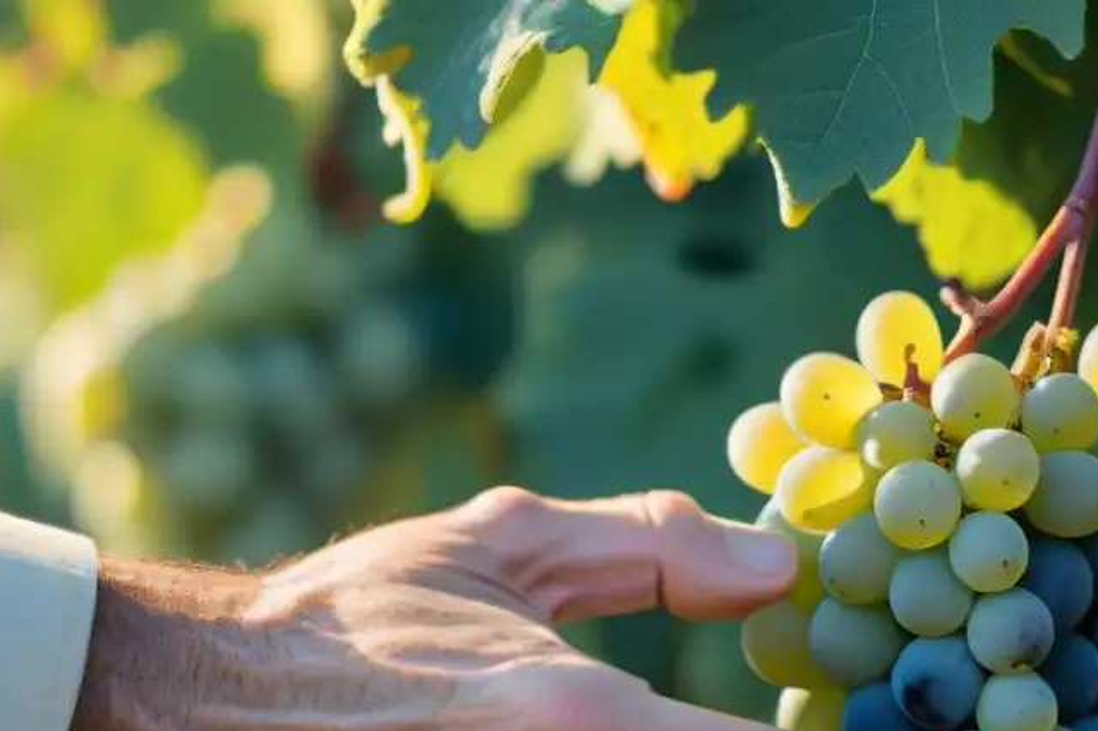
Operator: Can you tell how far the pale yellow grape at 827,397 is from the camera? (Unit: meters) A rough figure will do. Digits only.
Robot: 0.77
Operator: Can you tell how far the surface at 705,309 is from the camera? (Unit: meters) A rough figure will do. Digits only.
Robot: 1.06
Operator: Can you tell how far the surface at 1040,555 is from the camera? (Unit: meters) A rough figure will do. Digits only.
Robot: 0.76
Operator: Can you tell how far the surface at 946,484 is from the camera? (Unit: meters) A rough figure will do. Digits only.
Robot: 0.74
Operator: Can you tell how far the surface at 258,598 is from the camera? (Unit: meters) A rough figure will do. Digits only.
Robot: 0.84
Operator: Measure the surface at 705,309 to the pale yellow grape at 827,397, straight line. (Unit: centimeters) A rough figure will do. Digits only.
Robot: 30
